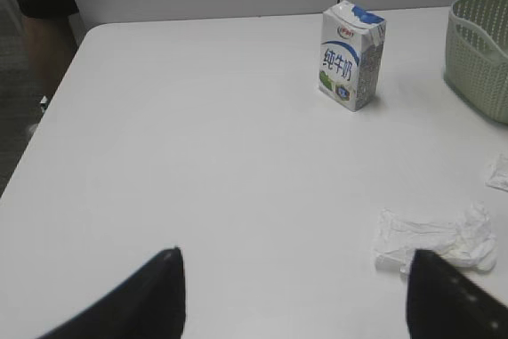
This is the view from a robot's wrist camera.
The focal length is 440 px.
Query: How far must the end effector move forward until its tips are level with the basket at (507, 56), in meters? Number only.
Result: 0.341
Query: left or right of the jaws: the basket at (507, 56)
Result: right
